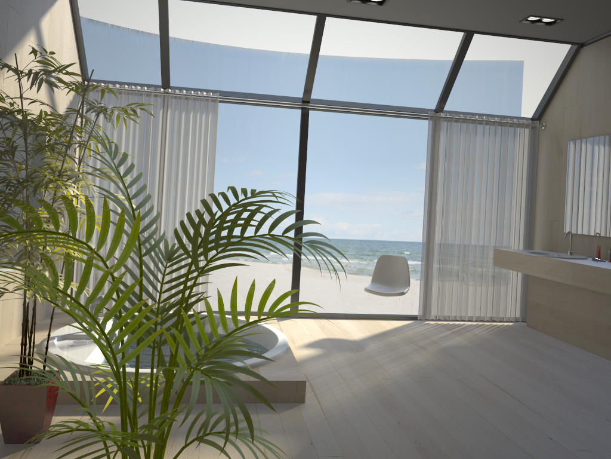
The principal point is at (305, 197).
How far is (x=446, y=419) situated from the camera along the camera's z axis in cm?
284

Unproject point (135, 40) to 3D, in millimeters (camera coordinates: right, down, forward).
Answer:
(-4573, -4219, 14179)

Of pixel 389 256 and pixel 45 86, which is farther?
pixel 389 256

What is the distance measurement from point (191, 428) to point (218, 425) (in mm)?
1299

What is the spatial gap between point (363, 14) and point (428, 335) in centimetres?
287

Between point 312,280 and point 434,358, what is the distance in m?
11.6

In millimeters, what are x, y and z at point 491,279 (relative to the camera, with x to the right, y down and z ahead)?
(1899, 830, 5380)

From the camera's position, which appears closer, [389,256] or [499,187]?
[389,256]

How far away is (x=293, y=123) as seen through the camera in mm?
15524

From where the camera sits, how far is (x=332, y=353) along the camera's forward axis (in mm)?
3990

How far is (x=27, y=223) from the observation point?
90.4 inches

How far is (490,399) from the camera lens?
318 centimetres

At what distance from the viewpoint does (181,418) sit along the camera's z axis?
2.68 meters

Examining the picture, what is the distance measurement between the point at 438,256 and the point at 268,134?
10.7m

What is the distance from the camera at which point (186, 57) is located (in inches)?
583

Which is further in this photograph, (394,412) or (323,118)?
(323,118)

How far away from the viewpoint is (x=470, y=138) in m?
5.32

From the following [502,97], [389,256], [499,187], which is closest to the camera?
[389,256]

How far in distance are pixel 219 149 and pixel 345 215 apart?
4.13 meters

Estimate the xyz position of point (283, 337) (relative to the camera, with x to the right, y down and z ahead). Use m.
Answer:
(-0.16, 0.99, 3.77)

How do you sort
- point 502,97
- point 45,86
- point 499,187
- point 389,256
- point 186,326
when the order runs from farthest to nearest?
point 502,97 → point 499,187 → point 389,256 → point 45,86 → point 186,326

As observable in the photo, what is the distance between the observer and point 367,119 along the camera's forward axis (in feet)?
51.2

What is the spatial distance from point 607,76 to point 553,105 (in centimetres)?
76
